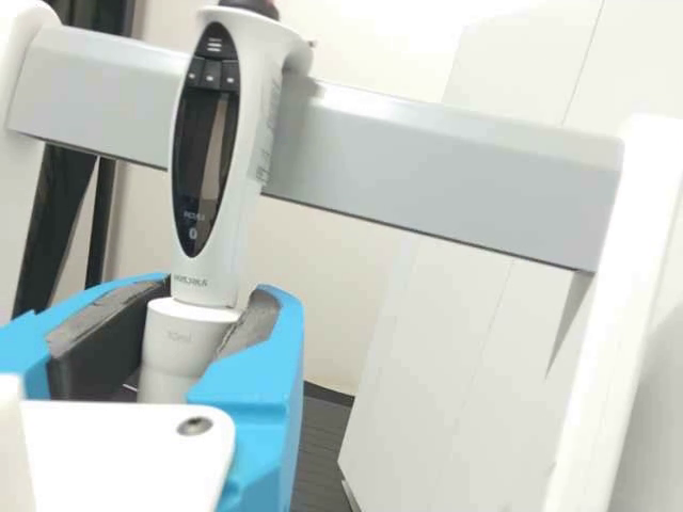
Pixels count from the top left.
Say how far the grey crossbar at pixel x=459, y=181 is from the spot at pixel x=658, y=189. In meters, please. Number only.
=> 0.066
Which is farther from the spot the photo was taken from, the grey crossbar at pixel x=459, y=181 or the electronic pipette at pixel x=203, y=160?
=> grey crossbar
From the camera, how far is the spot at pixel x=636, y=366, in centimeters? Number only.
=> 15.6
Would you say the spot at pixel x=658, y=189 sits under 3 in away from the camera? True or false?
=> False
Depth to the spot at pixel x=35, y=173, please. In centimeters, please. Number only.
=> 22.4
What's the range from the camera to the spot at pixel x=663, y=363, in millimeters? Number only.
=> 214
